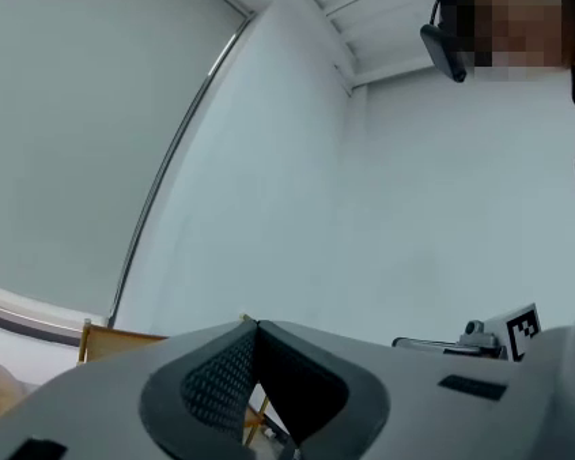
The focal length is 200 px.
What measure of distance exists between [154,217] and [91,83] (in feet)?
1.935

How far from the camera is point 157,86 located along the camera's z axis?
647mm

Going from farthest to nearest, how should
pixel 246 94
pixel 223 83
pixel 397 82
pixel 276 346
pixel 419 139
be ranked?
1. pixel 397 82
2. pixel 419 139
3. pixel 246 94
4. pixel 223 83
5. pixel 276 346

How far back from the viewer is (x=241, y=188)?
852mm

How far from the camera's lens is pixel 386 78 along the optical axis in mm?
1429

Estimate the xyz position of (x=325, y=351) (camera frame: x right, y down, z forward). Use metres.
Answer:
(0.015, 0.046, 0.073)

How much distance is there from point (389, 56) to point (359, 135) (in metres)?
0.740

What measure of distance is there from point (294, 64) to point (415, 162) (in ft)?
3.109

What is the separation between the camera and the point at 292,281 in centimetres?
115.5

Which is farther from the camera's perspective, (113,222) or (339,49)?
(339,49)

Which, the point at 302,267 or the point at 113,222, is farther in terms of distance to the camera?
the point at 302,267

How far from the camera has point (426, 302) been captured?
94.2cm

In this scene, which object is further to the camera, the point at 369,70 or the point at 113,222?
the point at 369,70

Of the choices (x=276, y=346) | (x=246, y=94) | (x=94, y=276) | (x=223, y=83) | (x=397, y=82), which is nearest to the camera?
(x=276, y=346)

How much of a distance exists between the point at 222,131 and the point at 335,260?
988 mm

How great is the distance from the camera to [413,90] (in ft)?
4.135

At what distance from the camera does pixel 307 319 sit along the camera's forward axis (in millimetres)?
1279

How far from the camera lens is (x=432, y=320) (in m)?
0.895

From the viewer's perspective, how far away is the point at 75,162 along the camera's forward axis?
47.6 cm

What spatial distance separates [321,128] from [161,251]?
3.855 ft

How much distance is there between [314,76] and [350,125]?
0.466 metres

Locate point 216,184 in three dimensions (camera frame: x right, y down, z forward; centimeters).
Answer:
(-27.6, -18.0, 76.2)

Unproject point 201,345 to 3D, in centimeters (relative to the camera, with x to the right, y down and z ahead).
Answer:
(-3.4, 4.9, 7.5)
